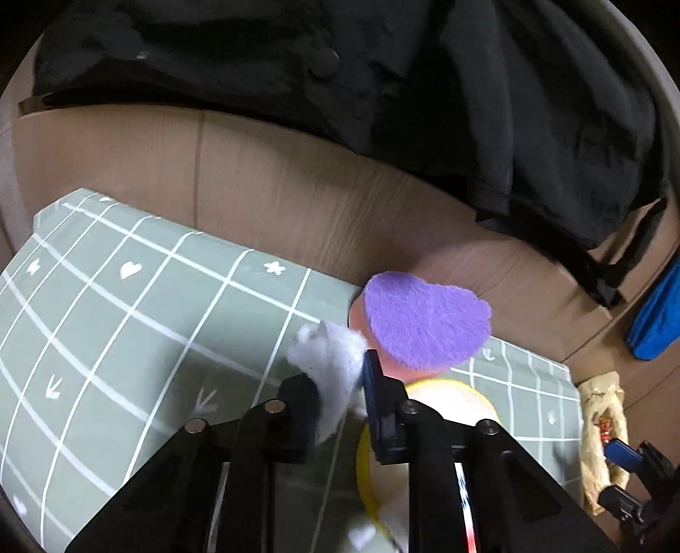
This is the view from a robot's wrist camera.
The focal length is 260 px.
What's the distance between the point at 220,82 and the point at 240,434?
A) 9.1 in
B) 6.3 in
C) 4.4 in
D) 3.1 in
B
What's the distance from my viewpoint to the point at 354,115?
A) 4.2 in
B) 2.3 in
A
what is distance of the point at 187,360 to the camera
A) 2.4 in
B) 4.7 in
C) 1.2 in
B
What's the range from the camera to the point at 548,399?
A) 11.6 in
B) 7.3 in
B
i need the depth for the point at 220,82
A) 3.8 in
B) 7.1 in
A
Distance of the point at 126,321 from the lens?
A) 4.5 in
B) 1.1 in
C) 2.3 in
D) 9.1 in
A
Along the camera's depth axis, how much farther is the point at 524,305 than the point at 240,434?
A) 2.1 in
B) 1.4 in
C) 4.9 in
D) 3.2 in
C
